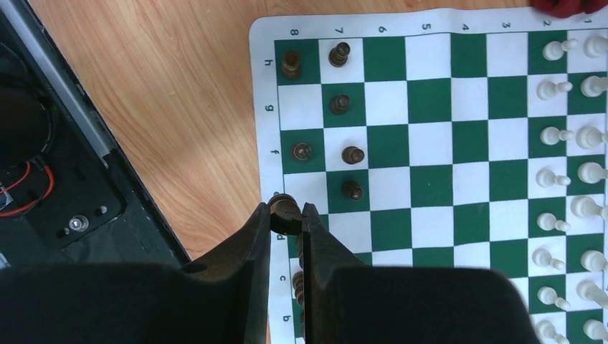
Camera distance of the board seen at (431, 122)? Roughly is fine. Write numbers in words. two hundred sixty-seven millimetres
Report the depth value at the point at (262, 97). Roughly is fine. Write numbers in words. two hundred fifty-eight millimetres
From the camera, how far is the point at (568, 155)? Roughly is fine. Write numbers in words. two hundred seventy-eight millimetres
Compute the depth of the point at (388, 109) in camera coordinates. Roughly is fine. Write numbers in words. two hundred sixty-five millimetres
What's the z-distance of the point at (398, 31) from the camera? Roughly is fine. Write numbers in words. two hundred sixty millimetres
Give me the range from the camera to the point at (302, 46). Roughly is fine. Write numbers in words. two hundred fifty-six millimetres
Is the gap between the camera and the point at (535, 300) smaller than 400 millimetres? yes
